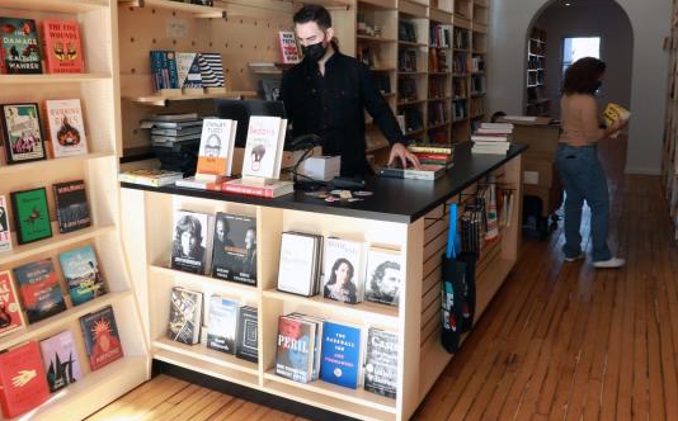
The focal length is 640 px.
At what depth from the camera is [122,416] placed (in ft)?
9.91

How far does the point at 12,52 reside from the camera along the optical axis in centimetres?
269

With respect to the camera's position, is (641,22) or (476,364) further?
(641,22)

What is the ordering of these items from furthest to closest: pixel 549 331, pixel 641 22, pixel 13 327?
pixel 641 22 > pixel 549 331 > pixel 13 327

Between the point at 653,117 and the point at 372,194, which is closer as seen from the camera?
the point at 372,194

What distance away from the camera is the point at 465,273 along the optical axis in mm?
3244

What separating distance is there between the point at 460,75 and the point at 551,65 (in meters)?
10.0

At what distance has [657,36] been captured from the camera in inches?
370

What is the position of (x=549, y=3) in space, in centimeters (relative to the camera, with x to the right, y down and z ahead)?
(339, -335, 1011)

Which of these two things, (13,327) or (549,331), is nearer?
(13,327)

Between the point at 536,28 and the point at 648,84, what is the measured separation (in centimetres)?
592

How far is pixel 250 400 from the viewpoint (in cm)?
313

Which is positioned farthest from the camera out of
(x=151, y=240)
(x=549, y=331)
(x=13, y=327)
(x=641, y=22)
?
(x=641, y=22)

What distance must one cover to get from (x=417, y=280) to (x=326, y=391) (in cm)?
65

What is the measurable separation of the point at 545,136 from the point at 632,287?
1.85 meters

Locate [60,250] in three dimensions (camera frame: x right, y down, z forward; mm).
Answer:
(-1320, 187, 3046)

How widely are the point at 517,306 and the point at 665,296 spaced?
114cm

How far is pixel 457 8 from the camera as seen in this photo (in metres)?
8.90

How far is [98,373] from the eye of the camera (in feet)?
10.3

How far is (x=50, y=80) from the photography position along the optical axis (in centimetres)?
272

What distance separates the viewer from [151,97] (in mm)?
3376

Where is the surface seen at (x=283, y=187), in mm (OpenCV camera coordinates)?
(-247, -108, 2875)

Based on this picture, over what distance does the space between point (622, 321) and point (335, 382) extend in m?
2.16
